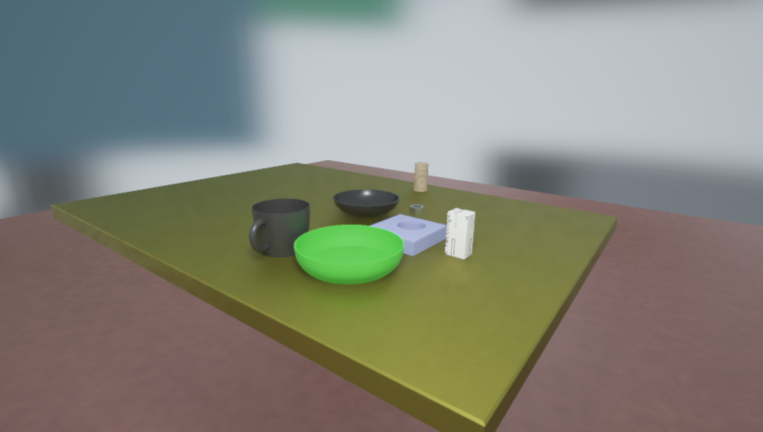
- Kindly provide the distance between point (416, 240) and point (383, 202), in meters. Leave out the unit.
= 0.238
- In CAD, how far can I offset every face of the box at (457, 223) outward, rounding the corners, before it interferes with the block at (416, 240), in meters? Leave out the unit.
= 0.032
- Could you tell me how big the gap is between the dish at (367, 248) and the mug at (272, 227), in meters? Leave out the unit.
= 0.006
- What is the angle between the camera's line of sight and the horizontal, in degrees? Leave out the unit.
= 17
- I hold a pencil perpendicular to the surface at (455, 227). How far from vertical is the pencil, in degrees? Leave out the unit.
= 90
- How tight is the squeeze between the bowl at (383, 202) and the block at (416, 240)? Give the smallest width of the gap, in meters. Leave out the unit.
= 0.032
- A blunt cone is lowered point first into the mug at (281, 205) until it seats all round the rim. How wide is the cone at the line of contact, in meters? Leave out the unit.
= 0.080
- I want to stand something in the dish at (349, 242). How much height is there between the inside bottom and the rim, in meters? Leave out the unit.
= 0.029
